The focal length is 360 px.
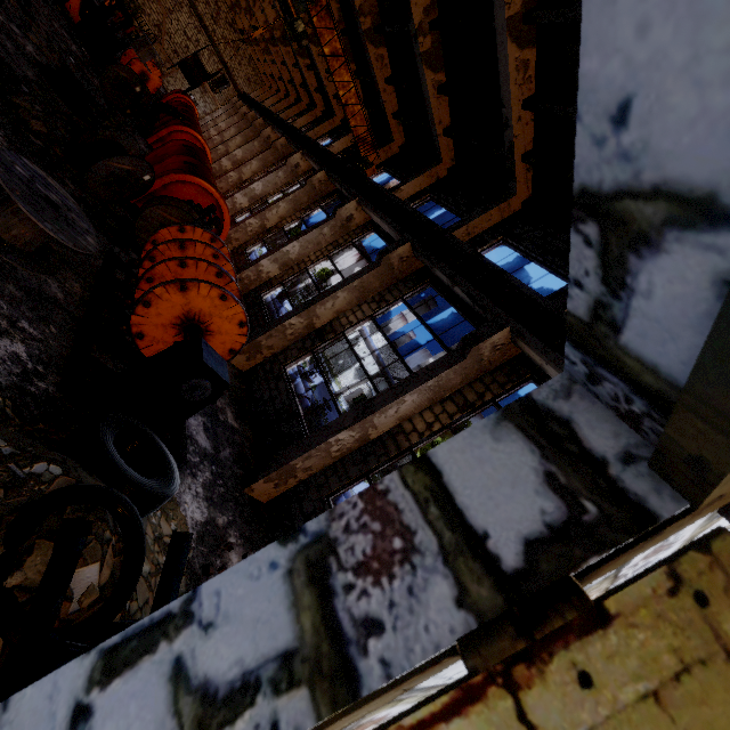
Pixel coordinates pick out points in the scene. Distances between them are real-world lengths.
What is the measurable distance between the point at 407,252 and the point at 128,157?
7219mm

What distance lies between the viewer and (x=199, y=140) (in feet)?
58.2

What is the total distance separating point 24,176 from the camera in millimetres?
5168

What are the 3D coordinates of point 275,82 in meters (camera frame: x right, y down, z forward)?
(-9.64, -30.38, 39.28)

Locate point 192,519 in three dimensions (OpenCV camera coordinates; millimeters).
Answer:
(-2776, 2483, 5863)

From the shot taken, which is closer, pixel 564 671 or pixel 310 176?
pixel 564 671

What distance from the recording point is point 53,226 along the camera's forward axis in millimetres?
5145

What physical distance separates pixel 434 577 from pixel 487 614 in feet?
0.31

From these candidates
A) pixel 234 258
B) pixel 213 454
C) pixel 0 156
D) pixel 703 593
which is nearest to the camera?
pixel 703 593

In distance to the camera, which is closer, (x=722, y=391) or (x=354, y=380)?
(x=722, y=391)

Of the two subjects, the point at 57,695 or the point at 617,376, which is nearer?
the point at 617,376

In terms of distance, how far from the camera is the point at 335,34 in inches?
515

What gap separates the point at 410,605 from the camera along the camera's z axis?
2.01 feet

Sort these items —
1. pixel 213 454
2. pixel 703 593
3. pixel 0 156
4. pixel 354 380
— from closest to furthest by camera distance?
1. pixel 703 593
2. pixel 0 156
3. pixel 213 454
4. pixel 354 380

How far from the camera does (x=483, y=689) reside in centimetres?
51

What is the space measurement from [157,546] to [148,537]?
248 millimetres

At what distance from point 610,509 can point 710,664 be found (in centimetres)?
21

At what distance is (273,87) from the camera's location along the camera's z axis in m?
39.4

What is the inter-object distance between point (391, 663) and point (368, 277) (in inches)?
427

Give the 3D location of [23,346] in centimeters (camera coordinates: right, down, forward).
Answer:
(-429, -24, 459)

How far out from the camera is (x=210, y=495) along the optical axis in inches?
259

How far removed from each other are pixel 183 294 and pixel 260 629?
6420 mm

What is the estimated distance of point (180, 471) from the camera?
6.16 meters
